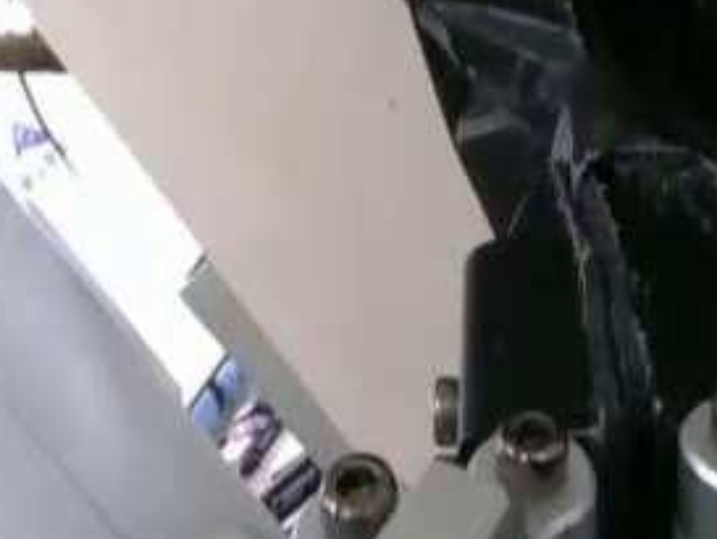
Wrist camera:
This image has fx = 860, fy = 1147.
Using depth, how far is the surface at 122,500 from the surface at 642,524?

132.2 centimetres

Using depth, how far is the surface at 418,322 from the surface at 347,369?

11.0 centimetres

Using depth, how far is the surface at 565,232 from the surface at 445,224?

44.3 centimetres

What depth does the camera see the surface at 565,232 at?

12.4 centimetres

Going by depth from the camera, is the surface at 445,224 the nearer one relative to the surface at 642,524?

no

